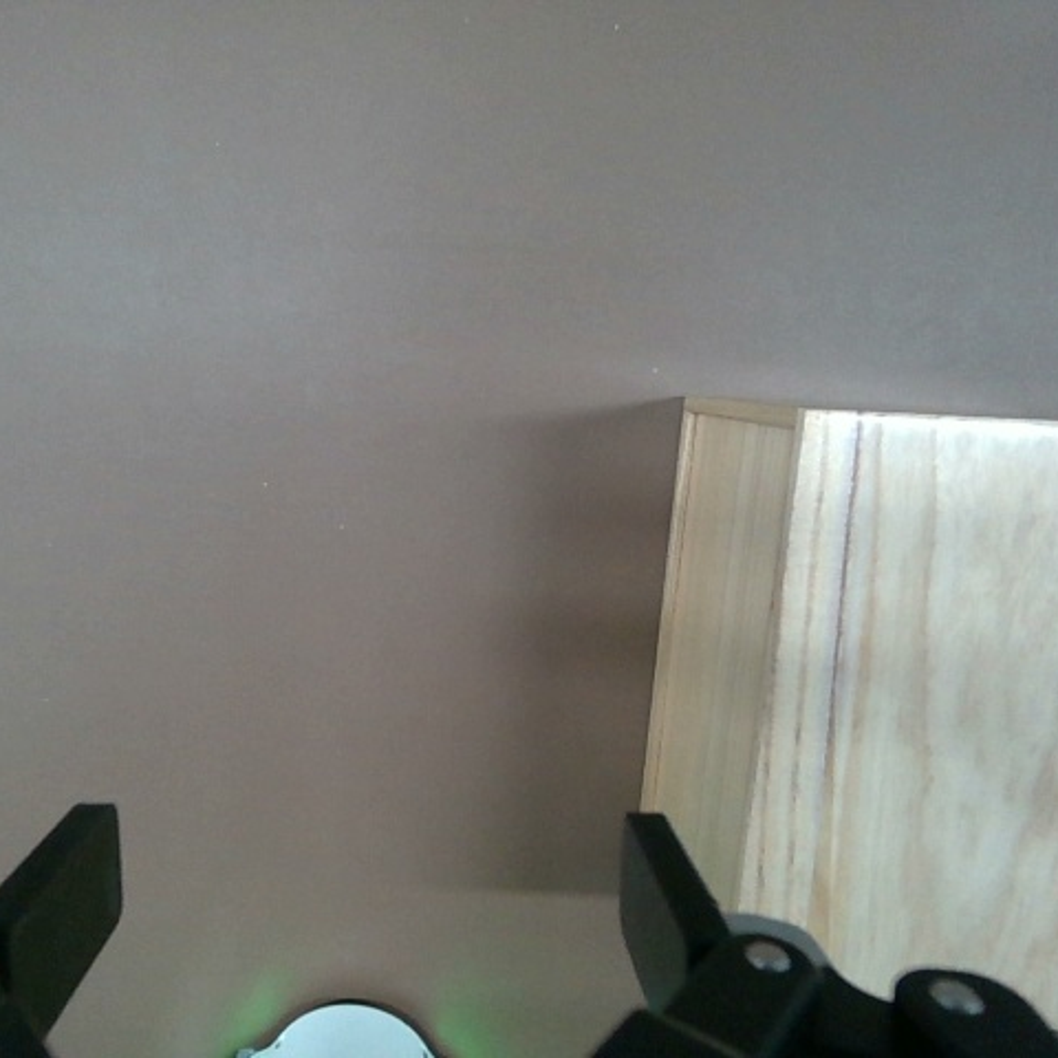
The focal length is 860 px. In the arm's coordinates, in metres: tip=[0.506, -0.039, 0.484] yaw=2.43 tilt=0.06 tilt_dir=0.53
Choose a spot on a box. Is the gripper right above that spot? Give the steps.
Box: at (951, 708)
Going straight down, the gripper lands at: (425, 525)
Error right in the image ≈ 0.280 m
Error up in the image ≈ -0.075 m
Image right, in the arm's axes = (cos(yaw), sin(yaw)) = (cos(2.43), sin(2.43)) = (-0.757, 0.653)
Image up, in the arm's axes = (-sin(yaw), cos(yaw)) = (-0.653, -0.757)
Move = error right × image right + error up × image up = 0.280 × (-0.757, 0.653) + (-0.075) × (-0.653, -0.757) = (-0.163, 0.240) m
Target = tip + move = (0.506, -0.039) + (-0.163, 0.240) = (0.343, 0.201) m
Distance to move = √((-0.163)² + 0.240²) = 0.290 m
Lined up (within 0.02 m)? 0.290 ≥ 0.02, so no
